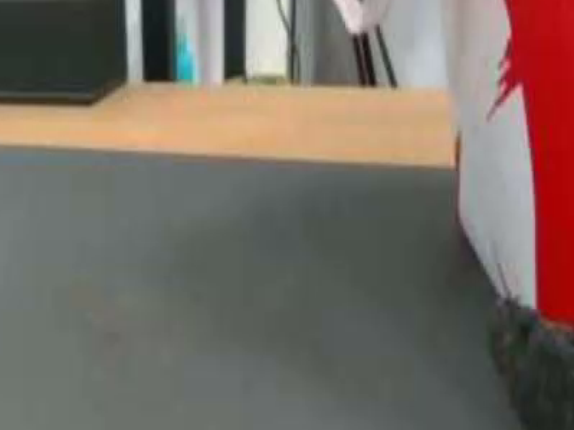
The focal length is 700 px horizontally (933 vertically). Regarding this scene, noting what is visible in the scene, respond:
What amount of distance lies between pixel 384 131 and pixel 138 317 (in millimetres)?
362

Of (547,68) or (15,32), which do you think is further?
(15,32)

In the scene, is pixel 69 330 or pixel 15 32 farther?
pixel 15 32

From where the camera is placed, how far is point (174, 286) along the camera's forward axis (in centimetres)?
41.8

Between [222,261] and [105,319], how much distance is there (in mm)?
91

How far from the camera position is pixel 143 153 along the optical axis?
618 millimetres

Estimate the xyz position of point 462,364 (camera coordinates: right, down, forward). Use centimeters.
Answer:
(8.3, 5.6, 36.2)

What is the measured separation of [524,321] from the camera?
12.7 cm

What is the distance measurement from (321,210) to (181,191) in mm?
107

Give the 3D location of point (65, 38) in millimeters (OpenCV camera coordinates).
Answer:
(-242, -146, 752)

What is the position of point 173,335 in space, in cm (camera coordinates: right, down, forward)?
(-6.2, 4.9, 37.3)

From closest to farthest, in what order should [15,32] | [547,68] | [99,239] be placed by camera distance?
1. [547,68]
2. [99,239]
3. [15,32]

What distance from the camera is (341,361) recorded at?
360mm

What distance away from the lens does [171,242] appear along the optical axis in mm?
467

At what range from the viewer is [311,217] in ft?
1.669

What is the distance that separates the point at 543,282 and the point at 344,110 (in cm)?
48.3

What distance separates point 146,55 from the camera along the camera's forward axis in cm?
102.5

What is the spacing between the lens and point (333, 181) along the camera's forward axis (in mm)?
564

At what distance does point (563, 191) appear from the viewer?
10.31 inches

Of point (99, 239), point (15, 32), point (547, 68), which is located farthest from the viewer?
point (15, 32)

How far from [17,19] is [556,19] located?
63.9 centimetres

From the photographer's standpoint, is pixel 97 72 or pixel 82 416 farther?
pixel 97 72

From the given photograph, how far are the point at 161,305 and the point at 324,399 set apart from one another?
0.371ft
